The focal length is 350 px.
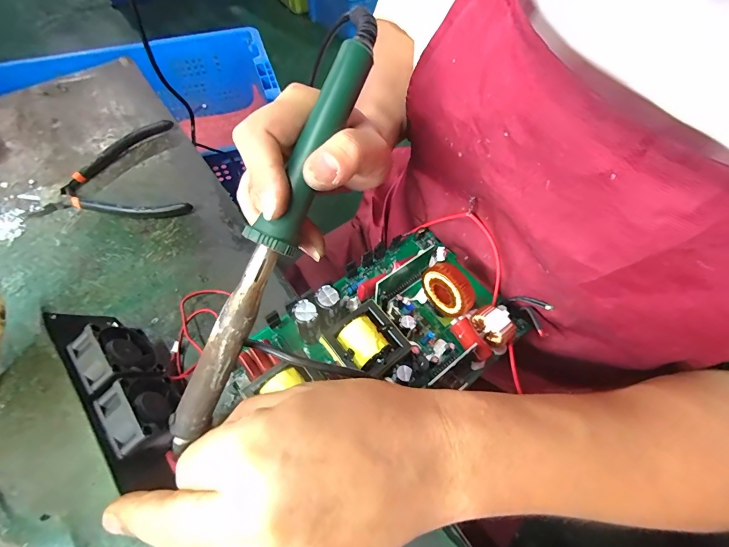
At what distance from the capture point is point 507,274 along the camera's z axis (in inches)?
10.81

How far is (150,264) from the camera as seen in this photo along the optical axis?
0.987 ft

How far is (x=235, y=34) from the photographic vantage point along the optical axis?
84.9 centimetres

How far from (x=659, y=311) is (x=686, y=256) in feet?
0.146

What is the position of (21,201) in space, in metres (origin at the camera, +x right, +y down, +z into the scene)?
(-0.324, -0.069, 0.330)

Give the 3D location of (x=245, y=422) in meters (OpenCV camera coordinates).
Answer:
(-0.050, 0.063, 0.147)

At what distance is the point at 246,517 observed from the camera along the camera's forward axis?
0.416ft

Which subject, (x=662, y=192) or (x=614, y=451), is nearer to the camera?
(x=662, y=192)

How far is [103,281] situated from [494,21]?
0.337 meters

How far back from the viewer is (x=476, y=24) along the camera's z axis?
0.197m

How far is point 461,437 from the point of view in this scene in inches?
6.23

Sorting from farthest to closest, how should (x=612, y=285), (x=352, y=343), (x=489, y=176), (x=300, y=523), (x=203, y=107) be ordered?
1. (x=203, y=107)
2. (x=352, y=343)
3. (x=489, y=176)
4. (x=612, y=285)
5. (x=300, y=523)

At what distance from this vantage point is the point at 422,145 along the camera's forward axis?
284mm

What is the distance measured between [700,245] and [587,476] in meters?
0.113

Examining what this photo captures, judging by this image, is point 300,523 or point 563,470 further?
point 563,470

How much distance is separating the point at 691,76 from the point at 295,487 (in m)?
0.238

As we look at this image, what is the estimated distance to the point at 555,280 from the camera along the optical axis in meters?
0.229

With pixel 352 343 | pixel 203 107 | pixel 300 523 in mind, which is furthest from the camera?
pixel 203 107

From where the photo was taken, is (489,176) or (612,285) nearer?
(612,285)

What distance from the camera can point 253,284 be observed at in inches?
7.93

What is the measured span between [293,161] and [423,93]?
0.378 feet

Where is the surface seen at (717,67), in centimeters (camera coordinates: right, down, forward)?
(14.8, -8.6, 14.6)

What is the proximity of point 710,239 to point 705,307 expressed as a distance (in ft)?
0.146
